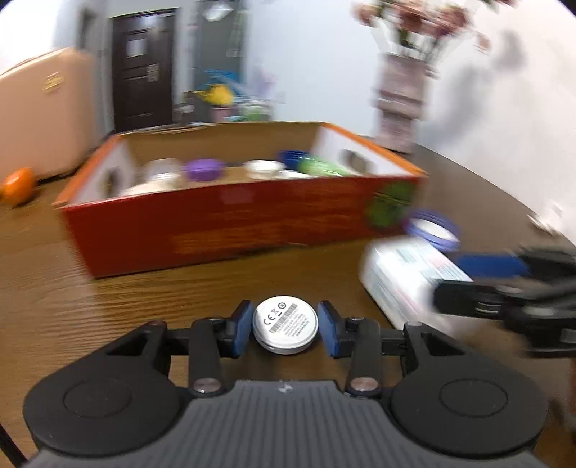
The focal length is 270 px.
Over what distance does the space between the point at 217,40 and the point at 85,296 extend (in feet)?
9.839

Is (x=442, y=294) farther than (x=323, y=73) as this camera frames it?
No

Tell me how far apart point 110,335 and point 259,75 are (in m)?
2.464

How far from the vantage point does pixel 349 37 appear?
93.0cm

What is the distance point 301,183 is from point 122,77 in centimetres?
477.5

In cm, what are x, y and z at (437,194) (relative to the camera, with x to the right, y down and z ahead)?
(25.0, -7.7, 39.4)

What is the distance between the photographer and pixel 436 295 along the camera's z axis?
0.126 meters

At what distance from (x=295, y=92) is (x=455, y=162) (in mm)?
1216

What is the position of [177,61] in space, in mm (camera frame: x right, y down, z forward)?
(-1785, -2931, 3409)

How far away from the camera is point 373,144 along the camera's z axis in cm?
31.2

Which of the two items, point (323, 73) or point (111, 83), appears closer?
point (323, 73)

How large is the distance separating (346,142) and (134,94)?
4.617 m

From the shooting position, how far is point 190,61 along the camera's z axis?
3.475 meters

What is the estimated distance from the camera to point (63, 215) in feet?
0.459

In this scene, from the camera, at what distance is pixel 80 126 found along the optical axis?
13.14 inches

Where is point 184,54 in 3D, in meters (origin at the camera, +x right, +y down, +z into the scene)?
(-1.676, -3.031, 3.379)

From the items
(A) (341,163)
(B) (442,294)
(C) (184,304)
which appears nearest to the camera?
(B) (442,294)

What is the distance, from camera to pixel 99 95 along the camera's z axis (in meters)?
2.891

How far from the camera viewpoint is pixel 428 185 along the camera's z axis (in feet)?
1.383

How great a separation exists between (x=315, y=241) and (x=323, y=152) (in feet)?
0.739

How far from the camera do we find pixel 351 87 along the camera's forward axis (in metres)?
1.031

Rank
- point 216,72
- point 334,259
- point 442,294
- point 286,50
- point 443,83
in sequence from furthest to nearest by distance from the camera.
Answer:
point 216,72, point 286,50, point 443,83, point 334,259, point 442,294

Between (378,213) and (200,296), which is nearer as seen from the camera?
(200,296)
